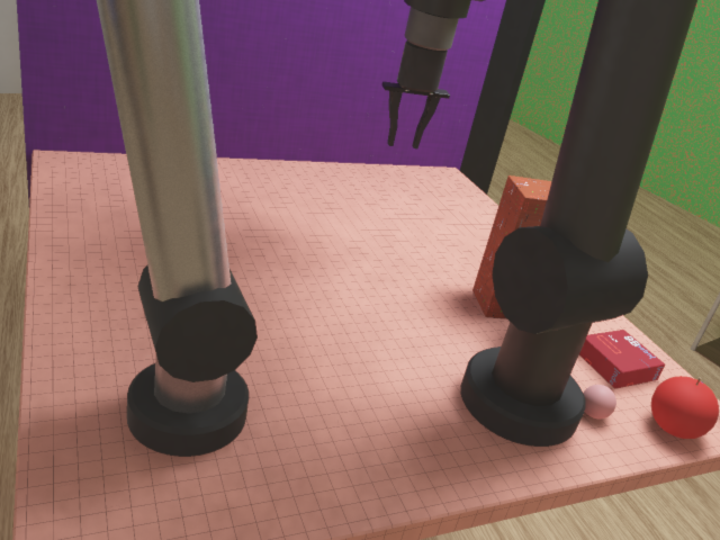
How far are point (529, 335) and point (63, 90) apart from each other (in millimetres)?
842

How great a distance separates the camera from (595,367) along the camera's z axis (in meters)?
0.868

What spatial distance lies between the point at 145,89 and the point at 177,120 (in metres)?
0.029

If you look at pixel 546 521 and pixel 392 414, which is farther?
pixel 546 521

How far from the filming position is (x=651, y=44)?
558 millimetres

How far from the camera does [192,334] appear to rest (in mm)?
563

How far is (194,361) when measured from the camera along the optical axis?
578 millimetres

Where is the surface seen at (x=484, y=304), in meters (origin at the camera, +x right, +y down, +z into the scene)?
(0.175, 0.048, 0.942)

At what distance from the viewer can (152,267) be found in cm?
55.5

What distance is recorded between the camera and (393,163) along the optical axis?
1386mm

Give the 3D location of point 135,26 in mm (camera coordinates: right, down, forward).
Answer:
(-144, -156, 439)

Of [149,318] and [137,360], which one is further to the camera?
[137,360]

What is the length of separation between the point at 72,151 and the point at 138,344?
0.544 meters

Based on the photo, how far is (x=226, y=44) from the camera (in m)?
1.146

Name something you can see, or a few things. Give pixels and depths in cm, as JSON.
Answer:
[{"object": "ball", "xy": [600, 402], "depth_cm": 76.0}, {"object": "box", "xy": [621, 359], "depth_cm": 85.3}]

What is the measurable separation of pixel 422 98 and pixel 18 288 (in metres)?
1.316

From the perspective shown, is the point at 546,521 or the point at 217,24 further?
the point at 546,521

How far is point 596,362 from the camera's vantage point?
866 millimetres
